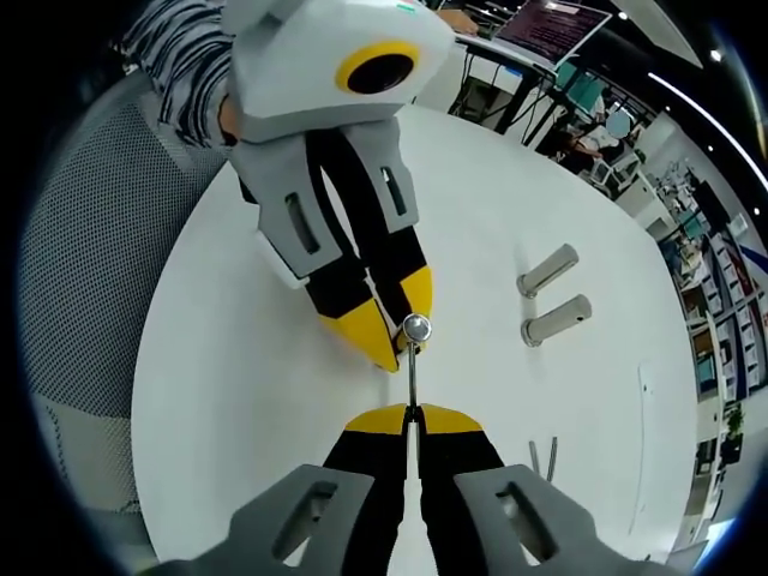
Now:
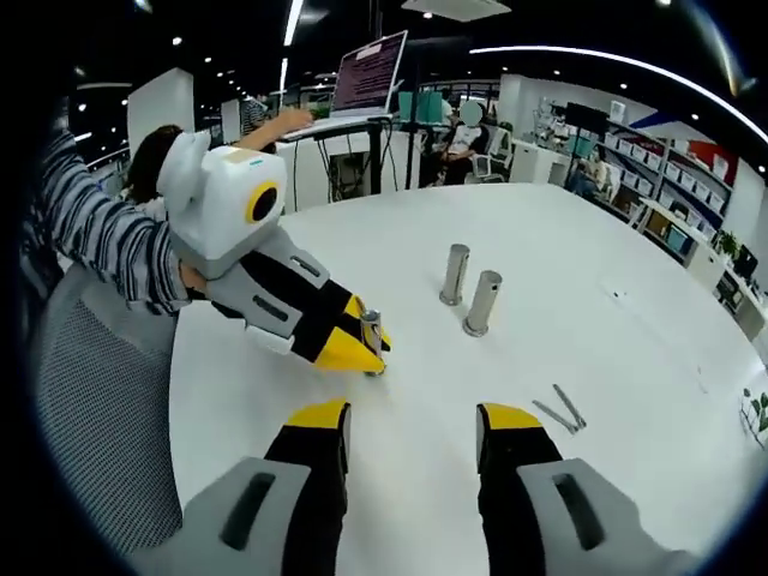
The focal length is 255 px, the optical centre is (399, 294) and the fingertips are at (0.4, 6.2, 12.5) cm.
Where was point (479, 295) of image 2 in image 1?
[558, 312]
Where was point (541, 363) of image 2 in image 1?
[558, 410]
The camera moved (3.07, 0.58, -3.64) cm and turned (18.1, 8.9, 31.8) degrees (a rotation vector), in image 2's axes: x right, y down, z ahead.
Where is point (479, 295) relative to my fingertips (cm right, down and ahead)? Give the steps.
Same point in image 1: (558, 312)
Lens distortion: too large to triangulate
Estimated depth ≈ 22.0 cm
Right of the camera ≈ 7.1 cm
Down from the camera ≈ 0.1 cm
From the fingertips = (right, down, depth) - fingertips = (7.1, 0.1, 22.0) - (0.4, 6.2, 12.5) = (6.7, -6.1, 9.5) cm
Is that point where the fingertips would close? no
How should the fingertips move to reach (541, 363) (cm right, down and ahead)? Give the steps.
Same point in image 1: (558, 410)
Lens distortion: too large to triangulate
Estimated depth ≈ 21.3 cm
Right of the camera ≈ 13.8 cm
Down from the camera ≈ 6.7 cm
From the fingertips = (right, down, depth) - fingertips = (13.8, 6.7, 21.3) - (0.4, 6.2, 12.5) = (13.4, 0.5, 8.8) cm
Is that point where the fingertips would close? no
